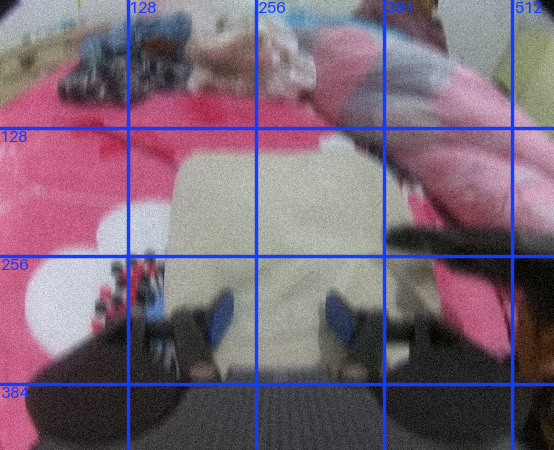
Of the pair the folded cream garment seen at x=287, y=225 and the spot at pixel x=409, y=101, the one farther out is the spot at pixel x=409, y=101.
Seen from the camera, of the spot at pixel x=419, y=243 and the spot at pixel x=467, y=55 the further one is the spot at pixel x=467, y=55.
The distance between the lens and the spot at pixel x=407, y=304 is 154 millimeters.
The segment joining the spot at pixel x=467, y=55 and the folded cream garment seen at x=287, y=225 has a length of 1865 millimeters.
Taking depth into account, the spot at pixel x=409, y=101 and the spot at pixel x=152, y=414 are 470 millimeters apart.
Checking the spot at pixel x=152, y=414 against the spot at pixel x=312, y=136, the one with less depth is the spot at pixel x=152, y=414.
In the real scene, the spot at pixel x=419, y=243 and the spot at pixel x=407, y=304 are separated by 41 millimeters, point to point.
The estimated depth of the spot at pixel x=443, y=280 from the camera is 277 millimeters.
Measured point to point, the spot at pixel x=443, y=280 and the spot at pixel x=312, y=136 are 307 millimeters apart.
